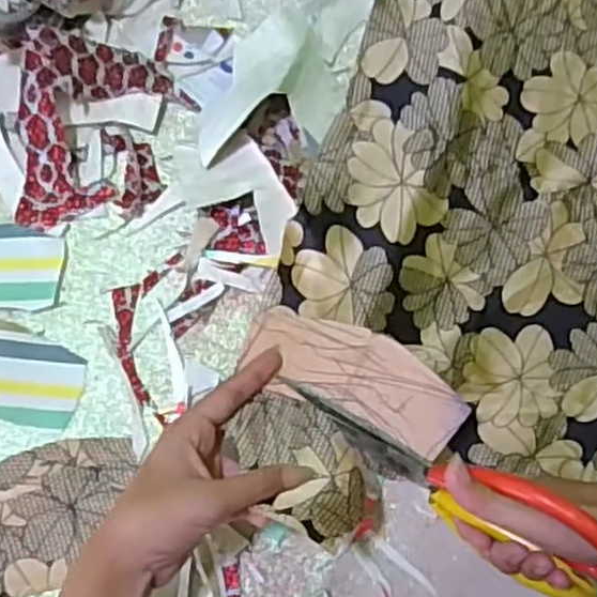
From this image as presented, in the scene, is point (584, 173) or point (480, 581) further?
point (584, 173)

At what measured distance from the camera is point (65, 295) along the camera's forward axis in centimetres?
51.0

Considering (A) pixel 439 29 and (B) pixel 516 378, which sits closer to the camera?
(B) pixel 516 378

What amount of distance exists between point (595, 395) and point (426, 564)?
152 millimetres

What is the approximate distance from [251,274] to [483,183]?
0.532 ft

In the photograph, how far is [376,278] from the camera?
49.3cm

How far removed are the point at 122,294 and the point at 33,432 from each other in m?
0.100

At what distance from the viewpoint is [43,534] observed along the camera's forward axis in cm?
47.2

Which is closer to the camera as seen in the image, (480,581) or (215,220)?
(480,581)

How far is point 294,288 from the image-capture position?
1.633 ft

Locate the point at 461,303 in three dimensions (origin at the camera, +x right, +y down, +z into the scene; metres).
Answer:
(0.105, 0.004, 0.511)

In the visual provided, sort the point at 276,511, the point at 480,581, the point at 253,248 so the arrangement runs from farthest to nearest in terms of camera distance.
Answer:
the point at 253,248
the point at 480,581
the point at 276,511

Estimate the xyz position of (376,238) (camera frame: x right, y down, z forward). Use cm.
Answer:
(4.9, -3.7, 50.3)

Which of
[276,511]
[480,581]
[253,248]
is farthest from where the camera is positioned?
[253,248]

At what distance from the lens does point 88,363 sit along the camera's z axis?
50.1 cm

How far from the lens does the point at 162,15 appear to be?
0.559m

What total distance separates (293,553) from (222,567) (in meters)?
0.043

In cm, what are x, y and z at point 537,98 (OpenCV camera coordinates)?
(16.2, -13.4, 55.1)

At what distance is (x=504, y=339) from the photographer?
1.666 ft

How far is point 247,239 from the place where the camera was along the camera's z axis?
51.8 centimetres

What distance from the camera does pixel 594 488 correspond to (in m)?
0.392

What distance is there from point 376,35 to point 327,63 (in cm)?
3.9

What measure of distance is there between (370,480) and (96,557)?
0.570 feet
